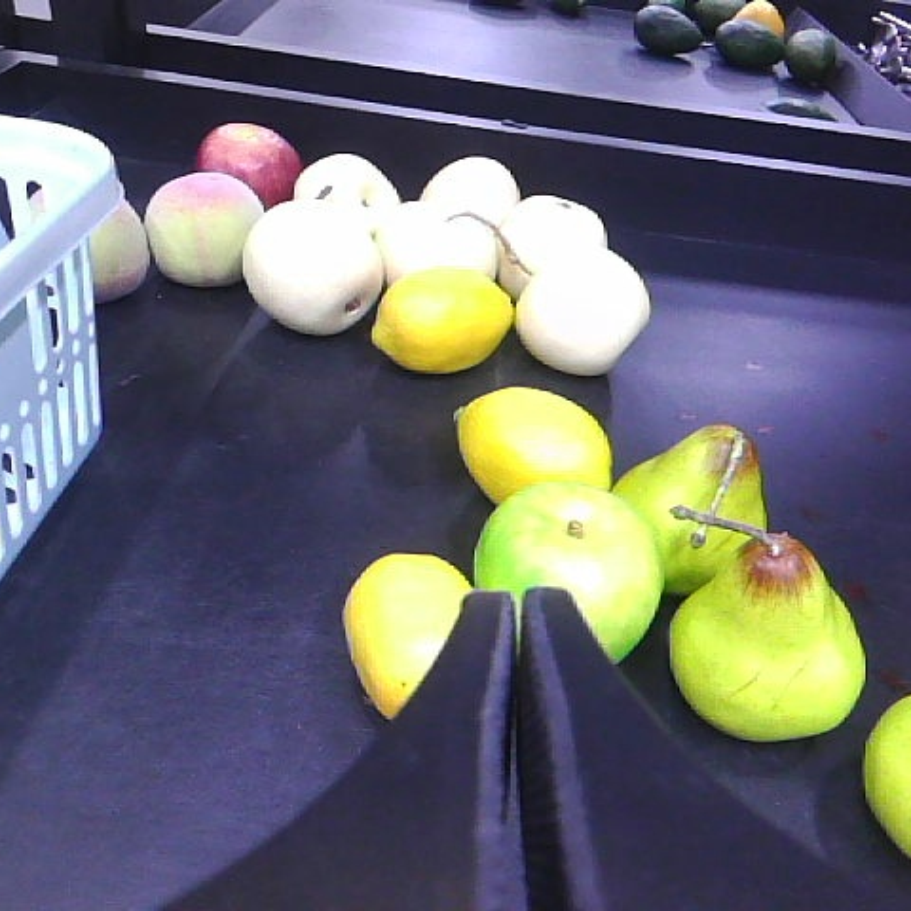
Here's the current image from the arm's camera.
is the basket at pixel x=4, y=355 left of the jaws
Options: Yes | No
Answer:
Yes
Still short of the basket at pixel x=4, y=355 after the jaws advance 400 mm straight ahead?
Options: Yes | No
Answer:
No
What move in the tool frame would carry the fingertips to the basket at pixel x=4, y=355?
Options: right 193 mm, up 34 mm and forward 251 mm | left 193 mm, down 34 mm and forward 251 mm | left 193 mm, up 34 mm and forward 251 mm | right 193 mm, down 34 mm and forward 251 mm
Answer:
left 193 mm, down 34 mm and forward 251 mm
